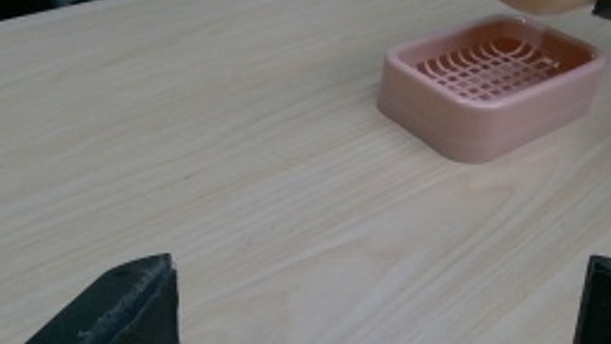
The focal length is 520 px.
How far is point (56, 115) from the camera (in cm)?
30.4
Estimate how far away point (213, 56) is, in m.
0.360
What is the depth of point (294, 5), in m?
0.425
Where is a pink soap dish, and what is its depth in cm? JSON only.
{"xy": [490, 82], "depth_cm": 31.8}
